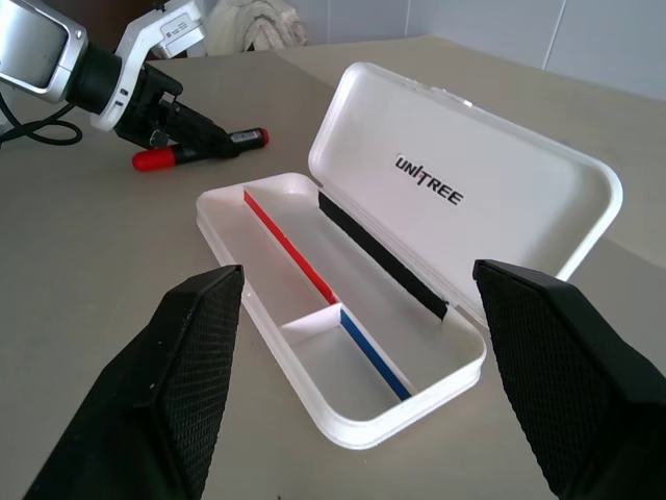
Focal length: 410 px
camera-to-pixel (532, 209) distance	19.5cm.
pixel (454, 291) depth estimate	22.4cm.
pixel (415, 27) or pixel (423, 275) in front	Pixel (423, 275).
